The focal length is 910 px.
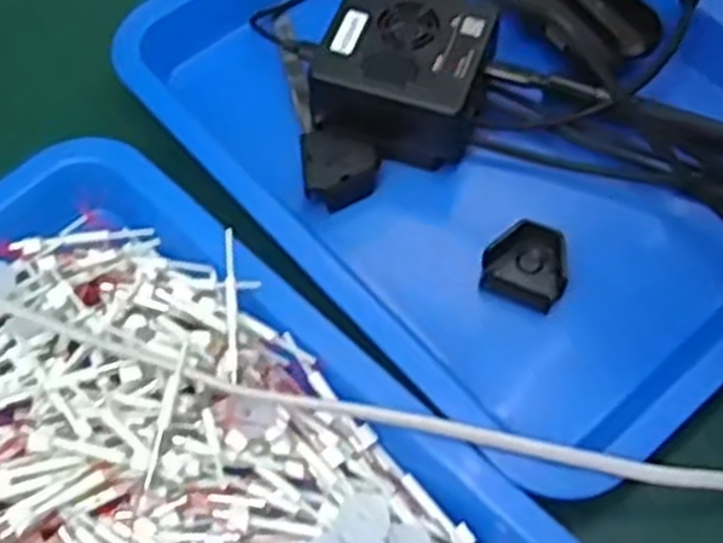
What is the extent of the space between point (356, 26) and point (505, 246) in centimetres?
12.9

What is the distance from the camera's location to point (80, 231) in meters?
0.434

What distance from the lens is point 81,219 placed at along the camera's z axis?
0.436 metres

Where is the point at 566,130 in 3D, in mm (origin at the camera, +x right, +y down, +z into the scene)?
(105, -72, 465)

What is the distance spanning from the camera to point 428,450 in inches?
14.52

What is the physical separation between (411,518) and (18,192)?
231 millimetres

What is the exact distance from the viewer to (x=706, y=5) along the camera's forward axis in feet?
1.532

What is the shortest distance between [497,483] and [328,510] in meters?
0.070

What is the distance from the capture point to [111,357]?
1.264 feet

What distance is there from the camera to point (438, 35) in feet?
1.441

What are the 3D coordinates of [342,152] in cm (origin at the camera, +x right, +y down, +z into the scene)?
(-0.9, -5.8, 44.3)

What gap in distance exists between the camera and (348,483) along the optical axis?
0.374 metres

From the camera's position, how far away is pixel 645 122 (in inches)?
18.02

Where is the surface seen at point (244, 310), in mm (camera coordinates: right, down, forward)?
(-51, 17, 395)

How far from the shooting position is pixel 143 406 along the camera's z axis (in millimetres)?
381
